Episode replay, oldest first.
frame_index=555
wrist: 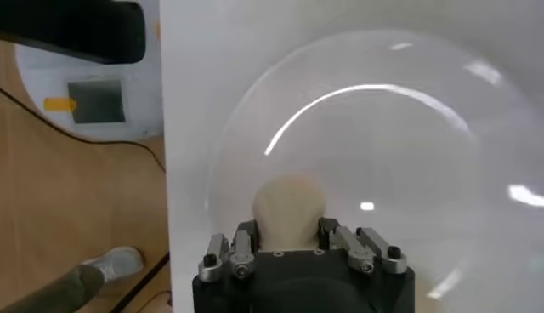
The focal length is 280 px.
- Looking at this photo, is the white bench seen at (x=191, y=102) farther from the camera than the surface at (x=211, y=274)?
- yes
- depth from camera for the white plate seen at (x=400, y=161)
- 26.8 cm
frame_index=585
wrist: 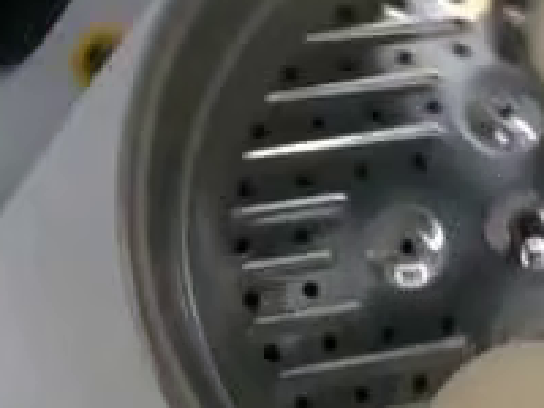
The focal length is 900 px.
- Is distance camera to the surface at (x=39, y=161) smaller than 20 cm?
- no
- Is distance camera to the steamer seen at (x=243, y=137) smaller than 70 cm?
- yes
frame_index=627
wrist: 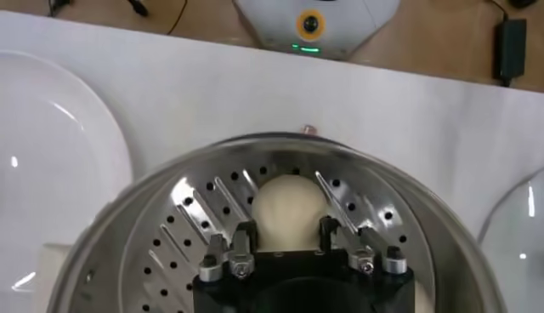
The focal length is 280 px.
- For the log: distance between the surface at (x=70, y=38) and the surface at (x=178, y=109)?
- 15.8 cm
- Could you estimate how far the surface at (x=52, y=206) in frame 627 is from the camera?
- 38.3 cm
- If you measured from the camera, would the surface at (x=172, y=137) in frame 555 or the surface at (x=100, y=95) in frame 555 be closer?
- the surface at (x=172, y=137) in frame 555
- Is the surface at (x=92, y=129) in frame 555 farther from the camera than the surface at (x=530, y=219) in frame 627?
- yes
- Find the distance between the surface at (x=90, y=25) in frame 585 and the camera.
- 110.0 cm
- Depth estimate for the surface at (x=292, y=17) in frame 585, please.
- 38.6 cm
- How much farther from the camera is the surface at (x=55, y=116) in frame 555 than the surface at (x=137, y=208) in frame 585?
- 47.2 cm
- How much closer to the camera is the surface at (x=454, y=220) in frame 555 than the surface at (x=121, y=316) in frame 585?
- 26.3 cm
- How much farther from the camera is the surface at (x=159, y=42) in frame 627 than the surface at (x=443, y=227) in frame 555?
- 8.5 cm
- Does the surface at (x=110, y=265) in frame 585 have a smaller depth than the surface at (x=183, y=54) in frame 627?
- no
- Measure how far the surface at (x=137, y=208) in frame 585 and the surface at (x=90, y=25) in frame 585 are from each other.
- 80.7 cm
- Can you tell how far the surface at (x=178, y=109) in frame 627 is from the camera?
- 36.8 cm
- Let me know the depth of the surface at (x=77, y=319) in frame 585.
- 53.3 cm
